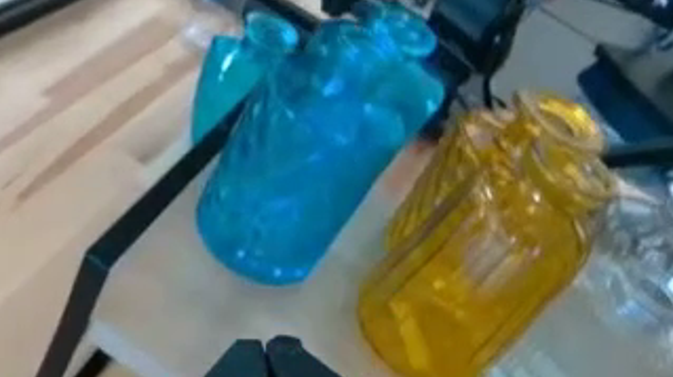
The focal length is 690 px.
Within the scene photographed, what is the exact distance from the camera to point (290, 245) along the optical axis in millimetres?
301

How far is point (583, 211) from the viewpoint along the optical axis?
0.270 meters

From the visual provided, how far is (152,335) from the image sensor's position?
0.835 feet

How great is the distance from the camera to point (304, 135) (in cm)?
27.6

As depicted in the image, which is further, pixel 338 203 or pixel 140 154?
pixel 140 154

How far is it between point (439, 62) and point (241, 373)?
74.3 centimetres

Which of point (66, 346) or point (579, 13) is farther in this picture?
point (579, 13)

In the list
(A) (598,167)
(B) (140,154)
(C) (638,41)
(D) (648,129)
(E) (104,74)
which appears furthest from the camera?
(C) (638,41)

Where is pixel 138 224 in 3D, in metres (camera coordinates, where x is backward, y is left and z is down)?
(-0.251, 0.075, 0.013)

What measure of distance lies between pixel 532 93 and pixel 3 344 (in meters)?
0.314

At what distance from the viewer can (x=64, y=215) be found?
470 millimetres

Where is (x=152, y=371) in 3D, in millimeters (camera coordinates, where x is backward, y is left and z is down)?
(-248, 69, 70)

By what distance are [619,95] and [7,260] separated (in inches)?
91.79

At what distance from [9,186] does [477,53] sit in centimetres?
50.4

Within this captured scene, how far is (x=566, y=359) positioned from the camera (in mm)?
301

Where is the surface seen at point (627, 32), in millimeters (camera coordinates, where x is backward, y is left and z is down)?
(-2907, -1079, -582)

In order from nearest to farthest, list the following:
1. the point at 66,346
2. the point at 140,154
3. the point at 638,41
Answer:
1. the point at 66,346
2. the point at 140,154
3. the point at 638,41

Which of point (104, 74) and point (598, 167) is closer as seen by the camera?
point (598, 167)

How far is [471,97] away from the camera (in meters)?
0.837

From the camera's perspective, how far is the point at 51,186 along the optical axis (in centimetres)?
48.4

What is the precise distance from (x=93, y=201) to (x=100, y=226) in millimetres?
27

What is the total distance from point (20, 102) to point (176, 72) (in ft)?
0.592

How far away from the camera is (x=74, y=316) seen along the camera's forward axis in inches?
9.64
